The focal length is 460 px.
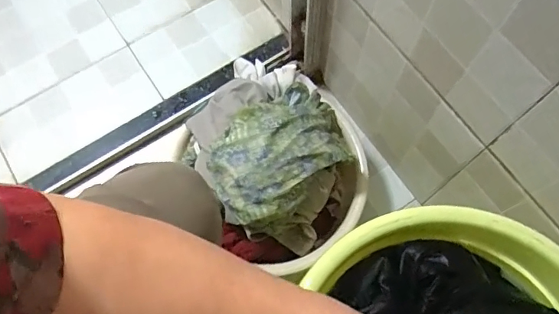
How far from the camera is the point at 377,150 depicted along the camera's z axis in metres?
0.820

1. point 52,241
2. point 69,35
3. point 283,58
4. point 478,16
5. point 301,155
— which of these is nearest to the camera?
point 52,241

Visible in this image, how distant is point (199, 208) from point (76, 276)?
11.0cm

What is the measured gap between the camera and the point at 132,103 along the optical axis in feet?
3.049

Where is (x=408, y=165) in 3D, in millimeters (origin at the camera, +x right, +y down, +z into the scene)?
(221, 14, 781)

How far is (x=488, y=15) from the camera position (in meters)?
0.427

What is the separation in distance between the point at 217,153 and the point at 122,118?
399 mm

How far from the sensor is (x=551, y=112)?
43.3 centimetres

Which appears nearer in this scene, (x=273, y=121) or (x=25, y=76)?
(x=273, y=121)

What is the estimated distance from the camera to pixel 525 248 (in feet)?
1.571

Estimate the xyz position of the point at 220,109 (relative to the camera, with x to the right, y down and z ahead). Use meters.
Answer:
(-0.091, -0.072, 0.700)

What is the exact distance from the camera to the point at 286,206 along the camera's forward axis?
606mm

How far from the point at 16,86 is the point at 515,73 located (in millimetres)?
856

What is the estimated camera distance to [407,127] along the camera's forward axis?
728 mm

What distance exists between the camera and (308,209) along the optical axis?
630 mm

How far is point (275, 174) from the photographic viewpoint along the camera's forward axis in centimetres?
59.6

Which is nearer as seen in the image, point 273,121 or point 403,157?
point 273,121

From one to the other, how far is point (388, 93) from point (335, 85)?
5.26 inches

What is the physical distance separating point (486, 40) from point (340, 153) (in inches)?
9.63

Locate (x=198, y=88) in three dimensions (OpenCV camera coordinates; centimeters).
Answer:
(-15.4, -13.0, 86.7)

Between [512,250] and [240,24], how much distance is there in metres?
0.654

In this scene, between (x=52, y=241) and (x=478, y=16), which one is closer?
(x=52, y=241)

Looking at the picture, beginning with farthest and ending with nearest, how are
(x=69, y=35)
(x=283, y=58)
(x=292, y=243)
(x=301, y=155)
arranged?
(x=69, y=35)
(x=283, y=58)
(x=292, y=243)
(x=301, y=155)
